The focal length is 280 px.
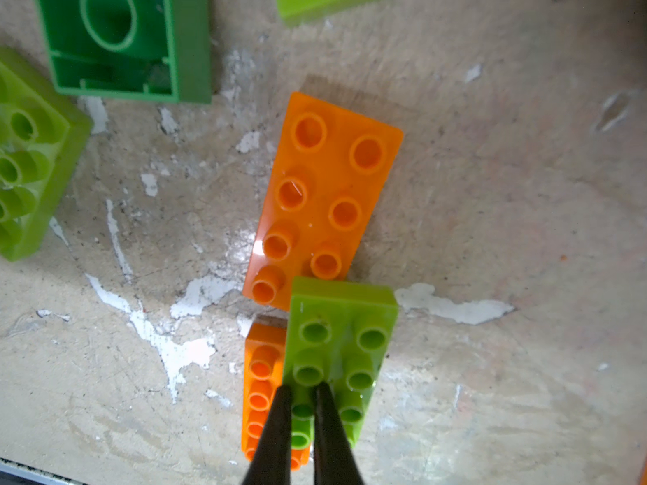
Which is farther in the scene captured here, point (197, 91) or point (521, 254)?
point (521, 254)

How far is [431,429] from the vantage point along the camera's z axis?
0.422 feet

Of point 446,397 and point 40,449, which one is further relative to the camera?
point 40,449

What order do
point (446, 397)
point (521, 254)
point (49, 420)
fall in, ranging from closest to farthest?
point (521, 254), point (446, 397), point (49, 420)

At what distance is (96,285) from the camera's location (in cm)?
11.0

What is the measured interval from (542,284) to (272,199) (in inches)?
3.68

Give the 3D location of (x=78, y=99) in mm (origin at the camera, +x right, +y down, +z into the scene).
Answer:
(-80, -44, 83)

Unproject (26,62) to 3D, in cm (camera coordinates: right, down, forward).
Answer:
(-9.4, -5.3, 8.0)

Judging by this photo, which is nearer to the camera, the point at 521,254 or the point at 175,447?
the point at 521,254

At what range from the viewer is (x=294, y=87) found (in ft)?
0.26

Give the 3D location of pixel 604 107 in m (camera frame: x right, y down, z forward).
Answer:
(0.074, -0.033, 0.081)

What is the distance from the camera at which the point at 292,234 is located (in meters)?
0.08

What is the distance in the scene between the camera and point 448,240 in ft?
0.31

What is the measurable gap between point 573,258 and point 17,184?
0.588 feet

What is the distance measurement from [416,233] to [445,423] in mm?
86

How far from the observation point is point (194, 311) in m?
0.11

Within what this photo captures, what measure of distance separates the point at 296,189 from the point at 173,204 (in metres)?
0.05

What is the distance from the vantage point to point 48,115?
0.249 feet

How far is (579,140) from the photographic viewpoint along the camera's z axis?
0.08 m

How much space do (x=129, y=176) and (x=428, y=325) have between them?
0.12 meters

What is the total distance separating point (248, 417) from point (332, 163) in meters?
0.10

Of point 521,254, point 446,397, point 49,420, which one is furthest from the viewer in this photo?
point 49,420

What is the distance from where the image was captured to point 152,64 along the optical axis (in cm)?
7.4
